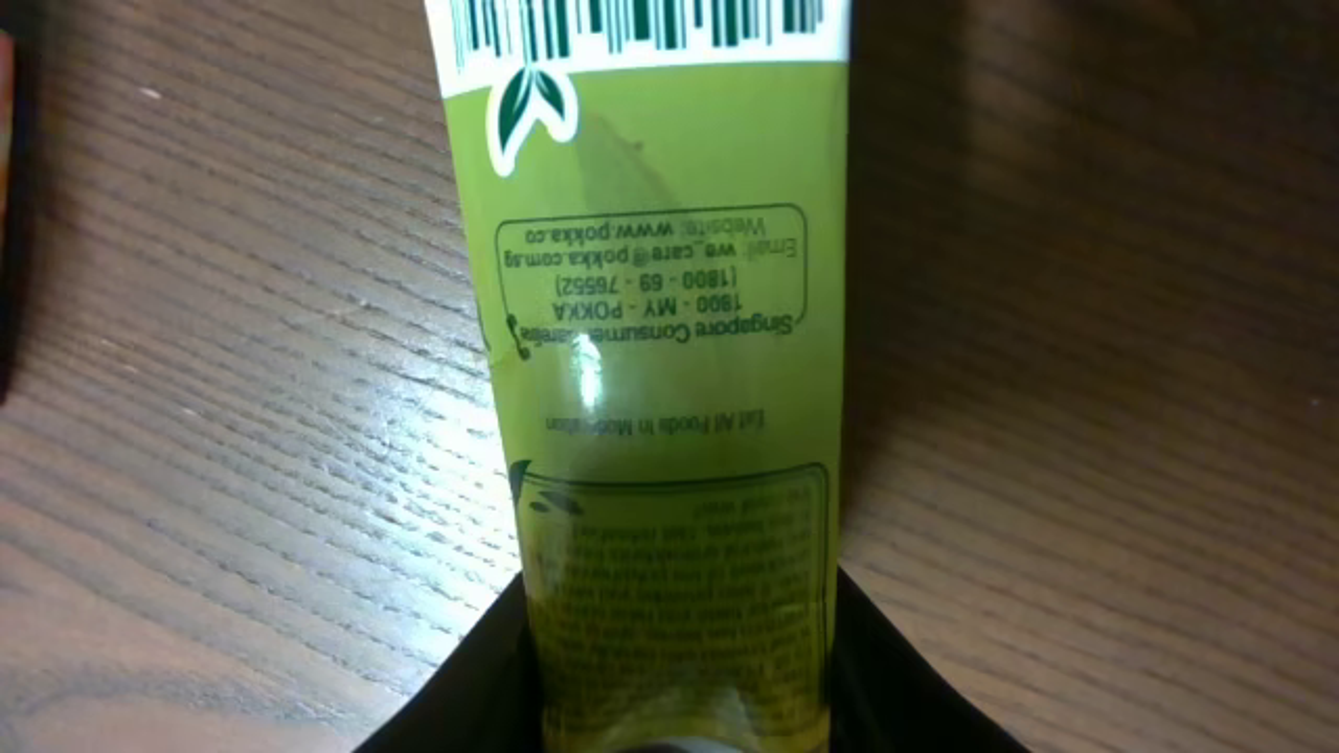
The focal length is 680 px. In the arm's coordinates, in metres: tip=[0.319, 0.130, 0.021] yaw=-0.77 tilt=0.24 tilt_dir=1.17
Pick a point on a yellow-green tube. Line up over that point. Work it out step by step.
Yellow-green tube: pixel (649, 111)
Spot straight below the gripper: (661, 622)
Error right in the picture ≈ 0.001 m
Error up in the picture ≈ 0.064 m
Picture right, in the arm's axes = (cos(yaw), sin(yaw)) = (cos(-0.77), sin(-0.77)) = (0.718, -0.696)
Picture up, in the arm's axes = (-sin(yaw), cos(yaw)) = (0.696, 0.718)
Move = error right × picture right + error up × picture up = 0.001 × (0.718, -0.696) + 0.064 × (0.696, 0.718) = (0.045, 0.045) m
Target = tip + move = (0.319, 0.130) + (0.045, 0.045) = (0.364, 0.175) m
Length of the move = √(0.045² + 0.045²) = 0.064 m
Lined up before the move (within 0.02 m)? 0.064 ≥ 0.02, so no
